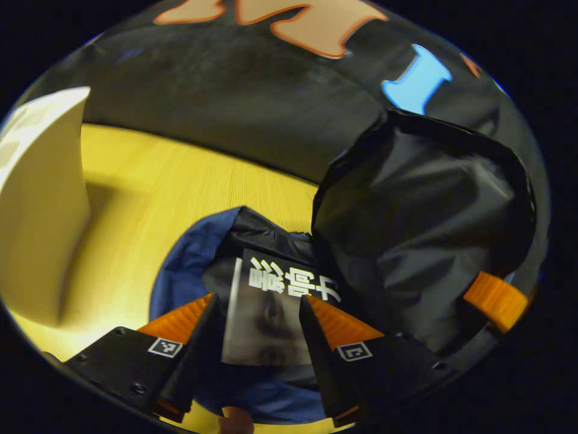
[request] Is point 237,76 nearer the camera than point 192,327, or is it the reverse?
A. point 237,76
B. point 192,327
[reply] B
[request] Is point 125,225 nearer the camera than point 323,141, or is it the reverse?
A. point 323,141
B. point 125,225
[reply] B
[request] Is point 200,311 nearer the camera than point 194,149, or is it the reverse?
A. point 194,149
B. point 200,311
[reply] B
